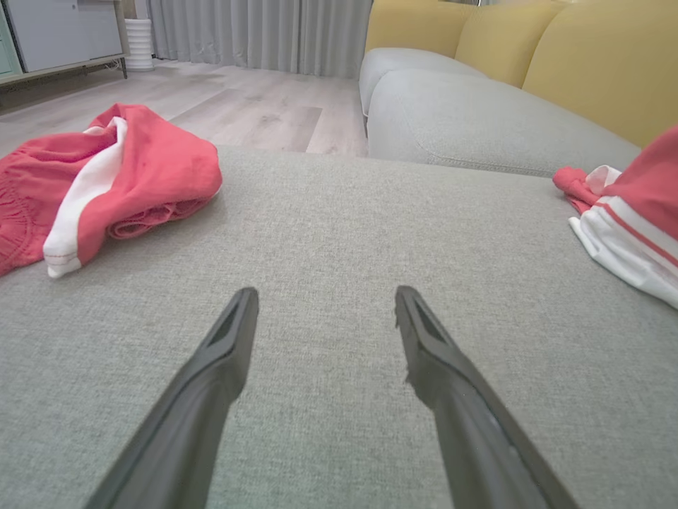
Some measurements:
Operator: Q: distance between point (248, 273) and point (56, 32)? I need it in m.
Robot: 2.39 metres
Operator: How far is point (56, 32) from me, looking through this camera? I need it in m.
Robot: 1.72 metres
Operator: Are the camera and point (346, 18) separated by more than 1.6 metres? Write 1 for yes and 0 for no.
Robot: 1
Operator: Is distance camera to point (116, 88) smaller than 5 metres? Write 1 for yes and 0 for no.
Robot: 1
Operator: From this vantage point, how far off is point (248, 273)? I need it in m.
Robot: 0.21 metres
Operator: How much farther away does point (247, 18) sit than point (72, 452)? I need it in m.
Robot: 2.99 metres
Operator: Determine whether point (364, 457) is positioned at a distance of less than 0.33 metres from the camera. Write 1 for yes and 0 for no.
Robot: 1
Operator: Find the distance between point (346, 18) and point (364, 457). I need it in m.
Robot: 3.67 metres
